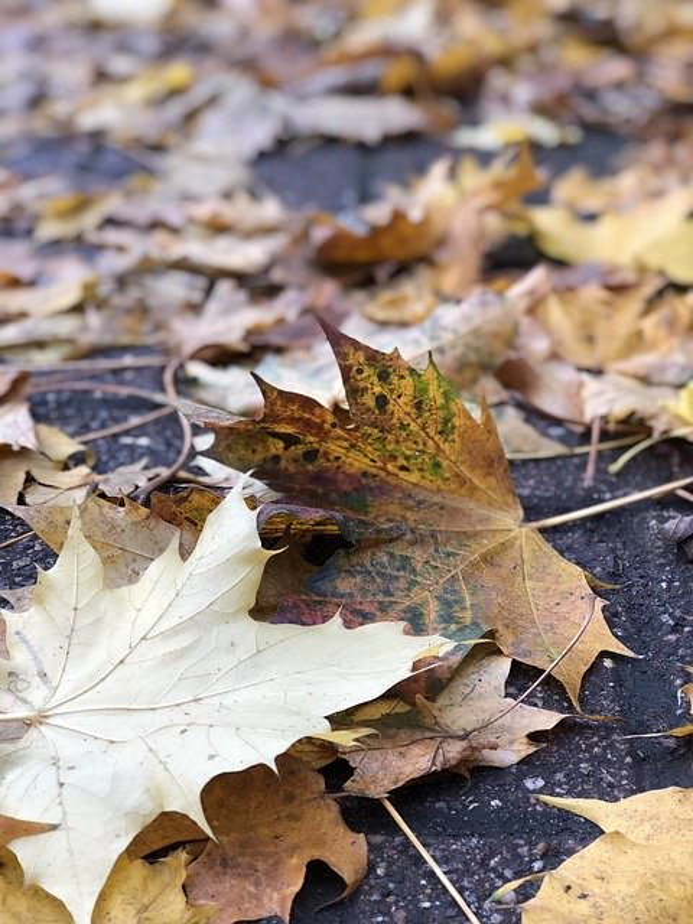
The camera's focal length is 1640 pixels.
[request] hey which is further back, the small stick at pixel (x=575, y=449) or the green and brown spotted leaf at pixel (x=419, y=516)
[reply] the small stick
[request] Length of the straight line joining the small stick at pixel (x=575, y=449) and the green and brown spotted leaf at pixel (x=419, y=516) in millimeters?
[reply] about 118 mm
